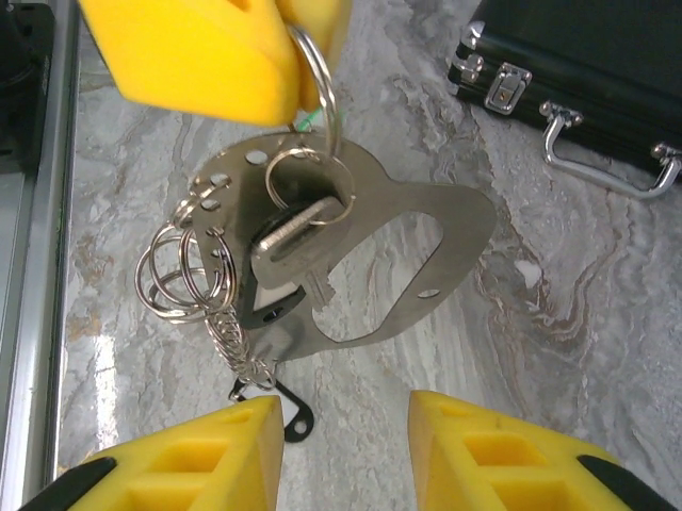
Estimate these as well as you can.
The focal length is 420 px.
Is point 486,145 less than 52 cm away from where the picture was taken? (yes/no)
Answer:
Yes.
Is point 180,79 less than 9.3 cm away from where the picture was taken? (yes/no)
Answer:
Yes.
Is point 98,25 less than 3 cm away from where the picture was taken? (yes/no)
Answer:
No.
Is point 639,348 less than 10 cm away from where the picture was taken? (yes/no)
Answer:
No.
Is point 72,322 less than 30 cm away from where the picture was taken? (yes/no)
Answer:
Yes.
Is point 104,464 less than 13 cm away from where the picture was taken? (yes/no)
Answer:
Yes.
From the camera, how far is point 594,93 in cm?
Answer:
32.4
